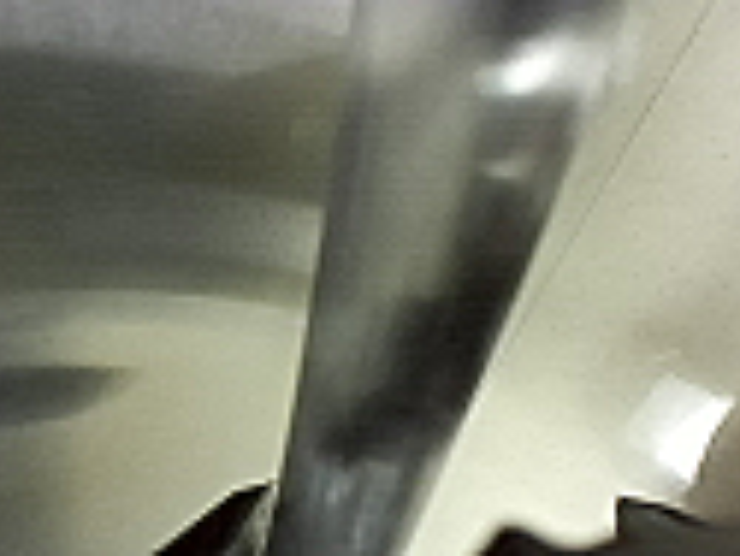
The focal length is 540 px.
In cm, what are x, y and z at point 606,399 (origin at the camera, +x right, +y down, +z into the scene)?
(38.8, 20.0, 88.6)

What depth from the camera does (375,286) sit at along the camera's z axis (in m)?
0.083

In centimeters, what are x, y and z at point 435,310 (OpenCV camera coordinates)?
(1.0, 0.5, 8.1)

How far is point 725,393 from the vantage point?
2.604 ft

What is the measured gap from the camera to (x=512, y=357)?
3.037 feet

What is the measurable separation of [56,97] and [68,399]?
10.3 centimetres

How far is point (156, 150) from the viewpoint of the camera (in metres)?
0.141

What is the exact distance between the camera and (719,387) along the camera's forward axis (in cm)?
79.6

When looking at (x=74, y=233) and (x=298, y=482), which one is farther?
(x=74, y=233)

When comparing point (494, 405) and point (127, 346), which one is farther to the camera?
point (494, 405)

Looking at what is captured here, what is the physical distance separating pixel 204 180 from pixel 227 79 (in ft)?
0.104

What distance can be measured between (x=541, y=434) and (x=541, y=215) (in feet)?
3.203

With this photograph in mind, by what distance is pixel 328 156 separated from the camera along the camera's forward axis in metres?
0.186

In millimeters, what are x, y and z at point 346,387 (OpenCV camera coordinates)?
(-4, 19, 91)

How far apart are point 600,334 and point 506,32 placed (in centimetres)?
86.7

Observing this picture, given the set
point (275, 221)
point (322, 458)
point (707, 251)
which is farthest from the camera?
point (707, 251)

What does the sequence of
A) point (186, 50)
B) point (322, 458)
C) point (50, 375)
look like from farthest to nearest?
point (50, 375), point (186, 50), point (322, 458)

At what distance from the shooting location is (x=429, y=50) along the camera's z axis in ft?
0.228

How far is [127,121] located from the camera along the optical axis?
0.129 metres

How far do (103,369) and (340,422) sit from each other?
12.1 centimetres

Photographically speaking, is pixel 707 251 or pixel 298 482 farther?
pixel 707 251

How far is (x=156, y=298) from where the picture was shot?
176mm

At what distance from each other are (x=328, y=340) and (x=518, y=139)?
43 millimetres
